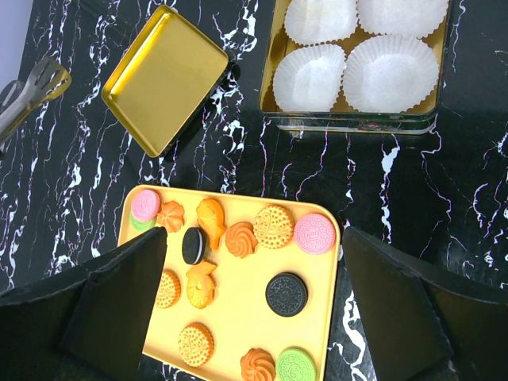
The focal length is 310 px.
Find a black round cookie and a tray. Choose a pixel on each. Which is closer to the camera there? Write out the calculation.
Black round cookie: pixel (286, 295), depth ≈ 33.2 cm
Tray: pixel (170, 71), depth ≈ 45.2 cm
Depths: 33.2 < 45.2
Closer to the camera: black round cookie
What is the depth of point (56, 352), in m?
0.069
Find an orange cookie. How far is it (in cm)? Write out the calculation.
Position in the image: (196, 345)
Edges: (186, 326), (205, 363)
Apparent span = √((205 − 186)² + (363 − 326)²) = 42 px
Real span ≈ 4.8 cm
Depth = focal length × real span ÷ apparent span = 310 × 4.8 ÷ 42 = 35.4 cm
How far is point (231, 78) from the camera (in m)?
0.409
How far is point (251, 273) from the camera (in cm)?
36.4
